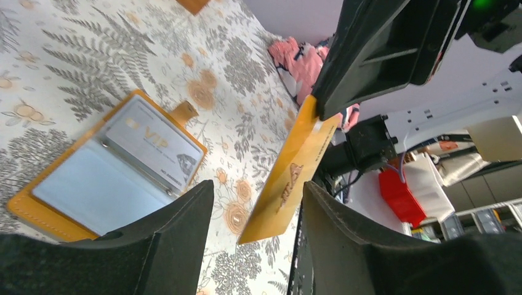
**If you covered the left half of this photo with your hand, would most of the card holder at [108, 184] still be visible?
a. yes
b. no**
b. no

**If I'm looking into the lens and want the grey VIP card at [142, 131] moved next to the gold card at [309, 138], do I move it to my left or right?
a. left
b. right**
a. left

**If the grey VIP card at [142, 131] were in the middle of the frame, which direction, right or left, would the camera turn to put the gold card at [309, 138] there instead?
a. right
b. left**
a. right

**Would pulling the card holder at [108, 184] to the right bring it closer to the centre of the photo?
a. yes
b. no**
a. yes

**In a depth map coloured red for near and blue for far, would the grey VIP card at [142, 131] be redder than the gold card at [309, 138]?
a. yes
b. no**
b. no

